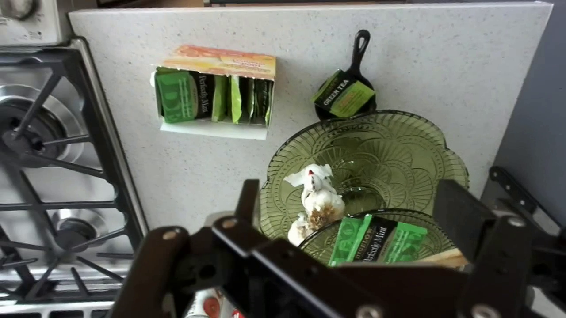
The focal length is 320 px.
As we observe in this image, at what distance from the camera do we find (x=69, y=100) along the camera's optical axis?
20.99 inches

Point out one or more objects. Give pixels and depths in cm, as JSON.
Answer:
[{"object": "box", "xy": [221, 62], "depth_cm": 41.0}]

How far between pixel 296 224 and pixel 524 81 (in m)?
0.42

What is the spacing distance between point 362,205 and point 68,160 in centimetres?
50.3

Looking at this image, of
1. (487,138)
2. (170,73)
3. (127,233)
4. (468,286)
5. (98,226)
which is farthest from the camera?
(98,226)

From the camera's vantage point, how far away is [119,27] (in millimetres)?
453

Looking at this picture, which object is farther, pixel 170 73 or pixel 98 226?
pixel 98 226

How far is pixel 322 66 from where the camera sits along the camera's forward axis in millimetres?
490

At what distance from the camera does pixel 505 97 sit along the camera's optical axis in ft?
1.72

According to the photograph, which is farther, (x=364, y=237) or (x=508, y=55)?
(x=508, y=55)

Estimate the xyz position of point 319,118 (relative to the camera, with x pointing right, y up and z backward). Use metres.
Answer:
(0.053, 0.066, -0.514)

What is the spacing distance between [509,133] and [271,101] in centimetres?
42.2

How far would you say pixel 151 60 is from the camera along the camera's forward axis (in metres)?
0.48

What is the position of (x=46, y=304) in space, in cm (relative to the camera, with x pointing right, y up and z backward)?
(-50.8, -30.7, -69.2)

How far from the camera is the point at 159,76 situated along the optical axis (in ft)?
1.21

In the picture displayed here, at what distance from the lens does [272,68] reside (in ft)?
1.38

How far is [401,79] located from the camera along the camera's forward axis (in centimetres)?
50.5

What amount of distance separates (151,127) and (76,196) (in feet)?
0.79
